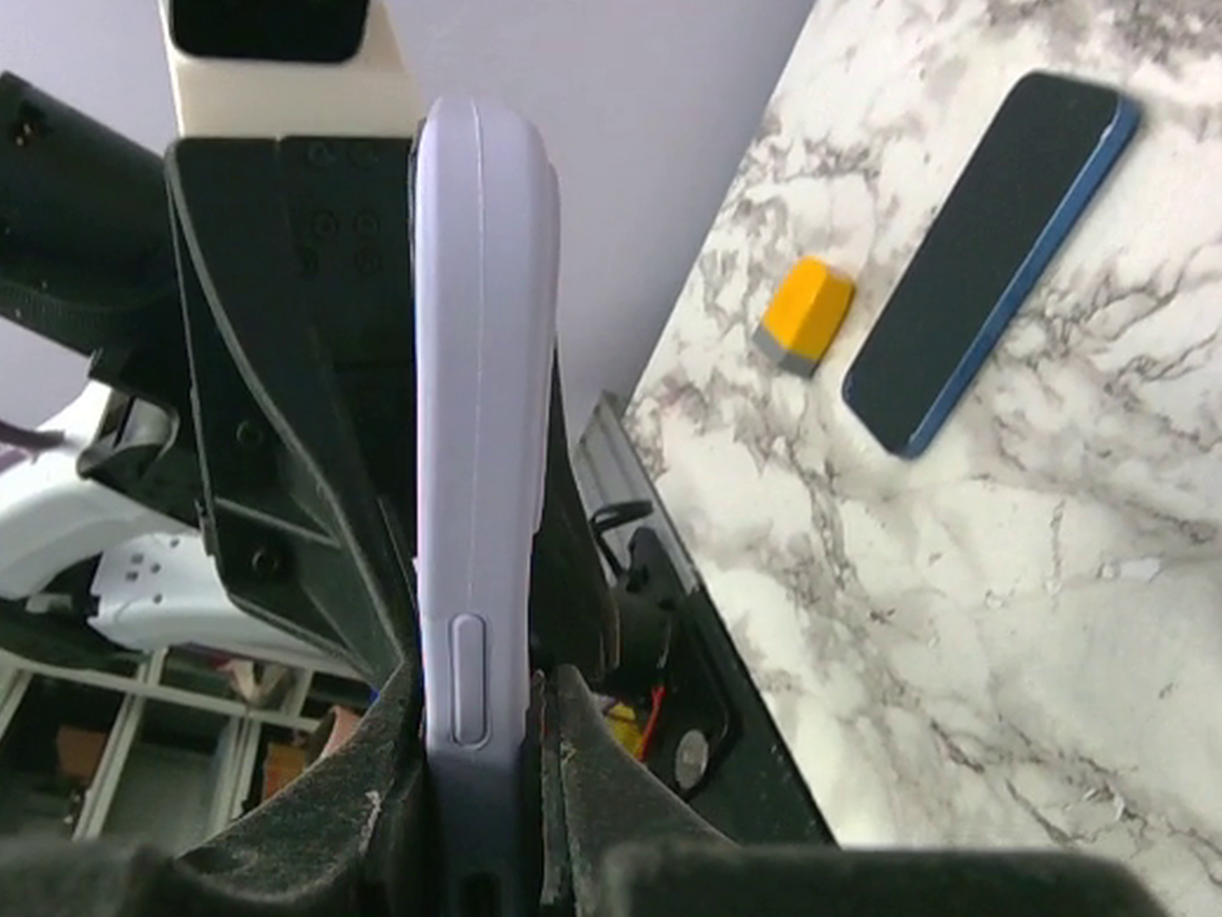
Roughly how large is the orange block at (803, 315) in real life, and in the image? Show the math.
Actual size: about 5.3 cm
Edges: (774, 363), (834, 267)
Size in the image = sqrt((834 - 774)^2 + (363 - 267)^2) = 113 px
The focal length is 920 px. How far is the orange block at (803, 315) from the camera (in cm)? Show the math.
Depth = focal length * actual size / size in the image = 920 * 5.3 / 113 = 43.2 cm
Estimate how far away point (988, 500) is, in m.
0.333
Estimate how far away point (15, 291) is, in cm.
25.3
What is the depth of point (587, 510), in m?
0.735
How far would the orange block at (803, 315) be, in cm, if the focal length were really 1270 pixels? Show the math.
Depth = focal length * actual size / size in the image = 1270 * 5.3 / 113 = 59.6 cm
